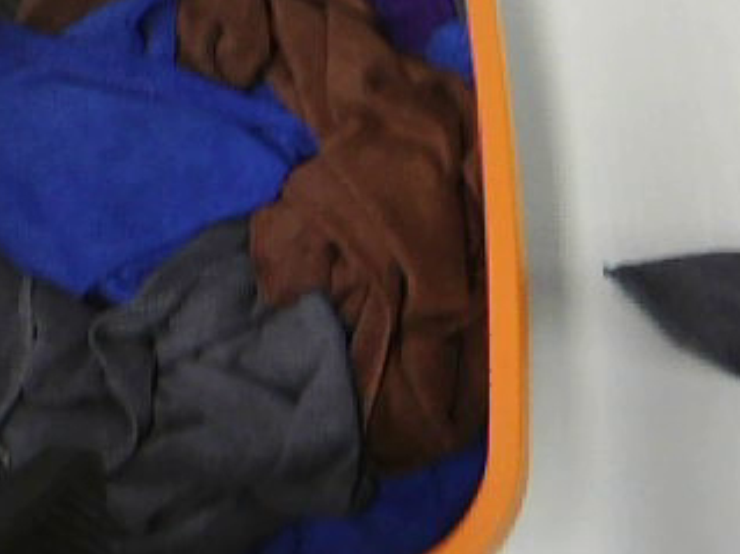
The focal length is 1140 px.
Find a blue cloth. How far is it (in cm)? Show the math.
Position in the image: (105, 154)
Edge pixels: (47, 35), (188, 239)
Span in the image = √((188 - 47)² + (239 - 35)²) = 248 px
Real span ≈ 11.6 cm
Depth = focal length × real span / span in the image = 1140 × 11.6 / 248 = 53.3 cm
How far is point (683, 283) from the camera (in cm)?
48.6
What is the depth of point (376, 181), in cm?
47.1
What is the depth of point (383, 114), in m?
0.482
